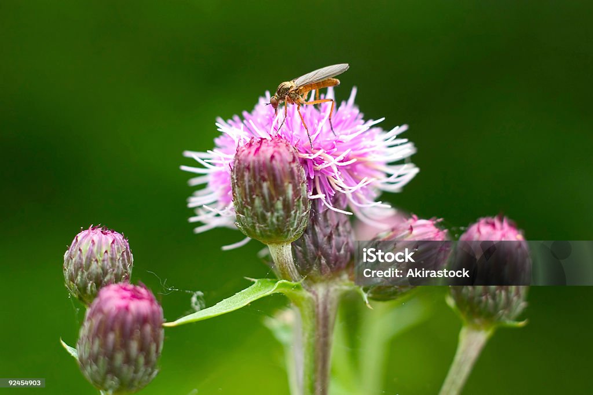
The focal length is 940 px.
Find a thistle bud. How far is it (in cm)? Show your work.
Pixel: (492, 271)
Opposite edges: (487, 325), (497, 217)
Apparent size = √((497 - 487)² + (325 - 217)²) = 108 px
Physical size ≈ 1.1 cm
Depth = focal length · physical size / apparent size = 940 · 1.1 / 108 = 9.6 cm
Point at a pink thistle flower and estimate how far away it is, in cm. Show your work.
Pixel: (322, 165)
Opposite edges: (181, 168), (414, 152)
Apparent size = √((414 - 181)² + (168 - 152)²) = 234 px
Physical size ≈ 2.3 cm
Depth = focal length · physical size / apparent size = 940 · 2.3 / 234 = 9.2 cm
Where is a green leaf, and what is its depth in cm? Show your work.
Pixel: (242, 299)
Opposite edges: (164, 325), (299, 283)
Apparent size = √((299 - 164)² + (325 - 283)²) = 141 px
Physical size ≈ 1.2 cm
Depth = focal length · physical size / apparent size = 940 · 1.2 / 141 = 8.0 cm
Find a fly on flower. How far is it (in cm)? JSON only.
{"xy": [304, 88], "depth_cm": 9.4}
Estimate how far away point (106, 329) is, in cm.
7.6
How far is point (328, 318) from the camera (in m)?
0.088
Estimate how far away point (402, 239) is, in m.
0.090
